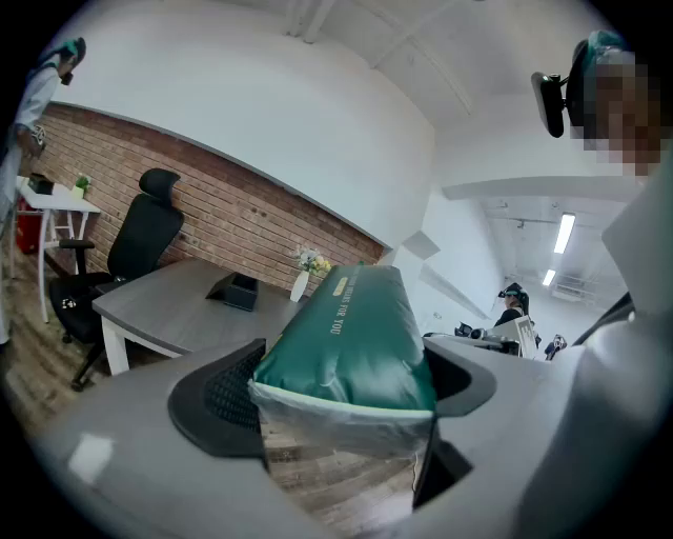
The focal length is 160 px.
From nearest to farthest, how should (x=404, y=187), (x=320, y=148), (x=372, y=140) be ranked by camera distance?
(x=320, y=148) → (x=372, y=140) → (x=404, y=187)

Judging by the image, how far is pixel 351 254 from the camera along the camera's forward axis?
4.410 feet

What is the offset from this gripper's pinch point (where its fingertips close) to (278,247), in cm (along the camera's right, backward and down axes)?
(-42.7, -96.1, -19.2)

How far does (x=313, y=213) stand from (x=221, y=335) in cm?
97.4

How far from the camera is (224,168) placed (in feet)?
2.639

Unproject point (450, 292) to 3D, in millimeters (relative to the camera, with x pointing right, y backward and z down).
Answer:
(1712, -2104, 373)

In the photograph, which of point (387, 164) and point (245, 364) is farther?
point (387, 164)

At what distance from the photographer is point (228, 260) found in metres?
0.935

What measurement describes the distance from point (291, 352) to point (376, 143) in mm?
1528

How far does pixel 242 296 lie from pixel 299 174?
0.794m

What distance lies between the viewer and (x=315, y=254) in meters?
0.958

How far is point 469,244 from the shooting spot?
2004 mm

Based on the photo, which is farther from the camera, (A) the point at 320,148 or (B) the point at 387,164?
(B) the point at 387,164

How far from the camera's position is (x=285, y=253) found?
1.101 metres

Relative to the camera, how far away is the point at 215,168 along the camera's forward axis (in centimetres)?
77.6

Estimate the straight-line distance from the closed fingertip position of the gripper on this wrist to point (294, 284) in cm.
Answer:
92.4

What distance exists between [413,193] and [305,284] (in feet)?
4.278

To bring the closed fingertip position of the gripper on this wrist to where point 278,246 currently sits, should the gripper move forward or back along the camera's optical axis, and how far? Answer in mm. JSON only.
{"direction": "forward", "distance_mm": 960}

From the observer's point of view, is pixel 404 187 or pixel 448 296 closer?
pixel 404 187

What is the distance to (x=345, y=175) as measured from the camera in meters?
1.042

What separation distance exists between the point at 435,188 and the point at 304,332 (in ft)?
5.274

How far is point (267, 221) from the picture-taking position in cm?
100.4

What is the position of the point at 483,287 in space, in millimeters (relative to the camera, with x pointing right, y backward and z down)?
(3038, -2624, 425)

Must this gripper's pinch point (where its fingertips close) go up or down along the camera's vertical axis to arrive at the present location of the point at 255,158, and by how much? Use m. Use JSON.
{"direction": "up", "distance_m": 0.705}

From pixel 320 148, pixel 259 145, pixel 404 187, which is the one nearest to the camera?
pixel 259 145

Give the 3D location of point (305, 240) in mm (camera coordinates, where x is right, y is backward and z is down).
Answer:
(-238, -1149, -200)

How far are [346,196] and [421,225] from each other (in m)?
0.642
